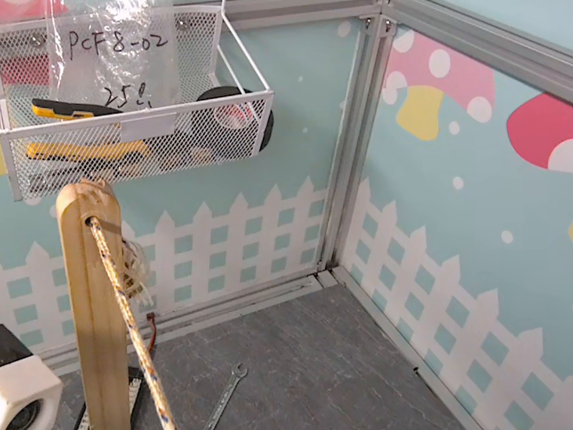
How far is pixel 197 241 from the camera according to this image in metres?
0.761

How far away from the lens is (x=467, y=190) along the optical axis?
66.8 centimetres

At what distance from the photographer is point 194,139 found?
1.574 feet

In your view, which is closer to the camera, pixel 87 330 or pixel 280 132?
pixel 87 330

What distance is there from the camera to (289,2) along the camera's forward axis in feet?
1.980

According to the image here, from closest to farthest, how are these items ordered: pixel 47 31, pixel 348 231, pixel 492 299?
pixel 47 31 < pixel 492 299 < pixel 348 231

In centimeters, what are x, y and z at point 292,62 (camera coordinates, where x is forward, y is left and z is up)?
(67.7, -0.2, 18.9)

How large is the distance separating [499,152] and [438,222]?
5.00 inches

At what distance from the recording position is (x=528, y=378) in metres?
0.653

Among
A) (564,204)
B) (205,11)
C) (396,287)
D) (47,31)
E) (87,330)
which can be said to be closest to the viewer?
(87,330)

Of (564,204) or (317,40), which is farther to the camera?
(317,40)

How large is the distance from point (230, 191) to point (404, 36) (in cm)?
30.2

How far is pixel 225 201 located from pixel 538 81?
40.8cm

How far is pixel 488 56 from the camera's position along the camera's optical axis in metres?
0.568

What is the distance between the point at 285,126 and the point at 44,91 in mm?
354

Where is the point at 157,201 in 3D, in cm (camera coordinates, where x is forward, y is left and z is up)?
(68.2, 18.3, 1.9)

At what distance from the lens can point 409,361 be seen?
2.503ft

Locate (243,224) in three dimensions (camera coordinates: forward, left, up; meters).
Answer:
(0.793, 0.073, -0.012)

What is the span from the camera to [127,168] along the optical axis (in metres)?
0.463

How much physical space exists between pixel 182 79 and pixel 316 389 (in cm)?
42.0

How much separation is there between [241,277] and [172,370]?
21.6cm

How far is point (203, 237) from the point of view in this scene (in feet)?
2.498

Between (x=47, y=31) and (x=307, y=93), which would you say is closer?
(x=47, y=31)
